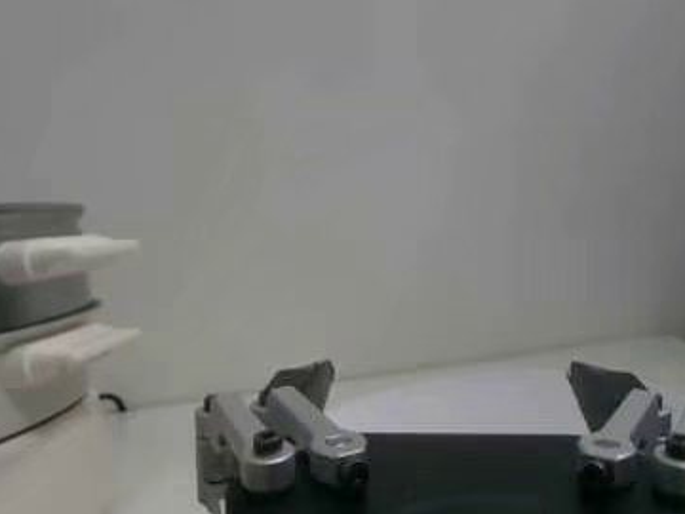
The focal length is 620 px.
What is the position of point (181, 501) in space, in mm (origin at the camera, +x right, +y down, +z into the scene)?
(-115, 178, 481)

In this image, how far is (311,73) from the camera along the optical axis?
70.4 cm

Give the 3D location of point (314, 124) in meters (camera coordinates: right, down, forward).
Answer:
(-0.029, -0.150, 0.709)

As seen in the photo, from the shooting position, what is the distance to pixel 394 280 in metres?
0.722

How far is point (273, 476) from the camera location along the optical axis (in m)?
0.145

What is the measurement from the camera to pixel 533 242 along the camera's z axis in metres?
0.702

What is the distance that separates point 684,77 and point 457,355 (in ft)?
1.367

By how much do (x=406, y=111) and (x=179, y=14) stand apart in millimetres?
275

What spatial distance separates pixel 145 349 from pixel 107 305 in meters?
0.066

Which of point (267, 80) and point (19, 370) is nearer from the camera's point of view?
point (19, 370)

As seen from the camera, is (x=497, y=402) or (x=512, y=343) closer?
(x=497, y=402)

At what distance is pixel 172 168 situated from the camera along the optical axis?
730 mm

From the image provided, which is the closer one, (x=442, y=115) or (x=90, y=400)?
(x=90, y=400)

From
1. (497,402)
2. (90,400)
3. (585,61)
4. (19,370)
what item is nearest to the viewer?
(19,370)

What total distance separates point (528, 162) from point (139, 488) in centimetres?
50.0

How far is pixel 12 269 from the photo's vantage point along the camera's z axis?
1.238ft

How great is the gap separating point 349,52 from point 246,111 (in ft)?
0.438

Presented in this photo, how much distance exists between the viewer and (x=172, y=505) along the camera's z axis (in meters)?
0.476

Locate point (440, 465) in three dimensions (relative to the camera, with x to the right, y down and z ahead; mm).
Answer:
(24, 51, 153)

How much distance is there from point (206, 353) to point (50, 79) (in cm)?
35.4

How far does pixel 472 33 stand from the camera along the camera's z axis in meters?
0.683

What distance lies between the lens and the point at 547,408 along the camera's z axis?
526 millimetres

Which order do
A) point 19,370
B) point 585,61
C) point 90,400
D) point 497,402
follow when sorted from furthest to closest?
1. point 585,61
2. point 497,402
3. point 90,400
4. point 19,370
